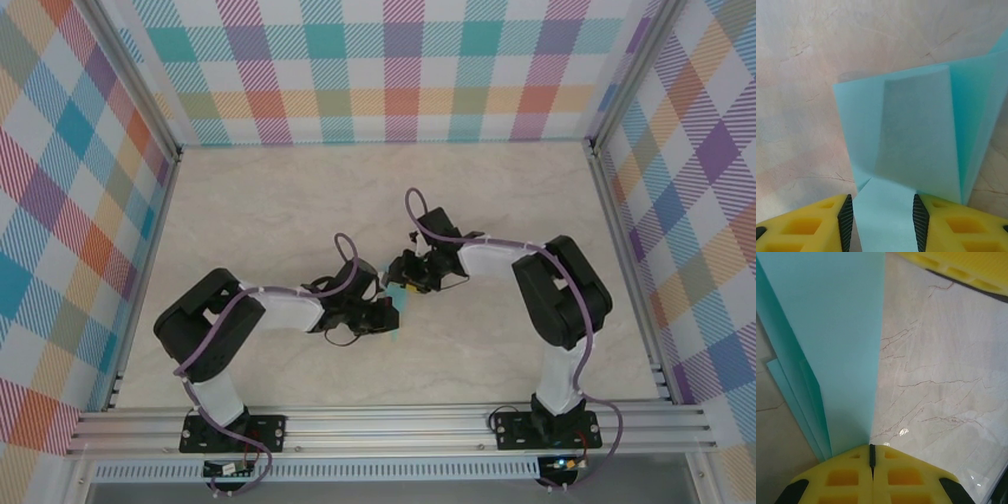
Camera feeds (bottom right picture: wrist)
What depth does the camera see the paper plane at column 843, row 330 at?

7.4cm

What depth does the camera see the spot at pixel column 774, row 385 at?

6.1cm

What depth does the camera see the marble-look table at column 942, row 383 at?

13.2cm

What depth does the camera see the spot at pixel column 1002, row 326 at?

18.8cm

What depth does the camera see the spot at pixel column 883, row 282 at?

8.4cm

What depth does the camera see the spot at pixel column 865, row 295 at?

7.9cm

